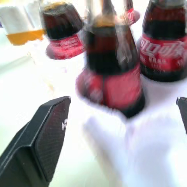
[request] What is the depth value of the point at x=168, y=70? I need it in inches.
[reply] About 6.4 in from the camera.
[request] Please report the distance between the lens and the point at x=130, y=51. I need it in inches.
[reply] About 4.9 in.
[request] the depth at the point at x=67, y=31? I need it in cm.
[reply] Somewhere near 18.2 cm.
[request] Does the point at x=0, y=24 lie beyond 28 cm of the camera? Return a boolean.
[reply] True
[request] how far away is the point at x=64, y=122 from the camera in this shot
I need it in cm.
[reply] Looks like 9.2 cm.
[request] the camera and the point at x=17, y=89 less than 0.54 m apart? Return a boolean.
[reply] True
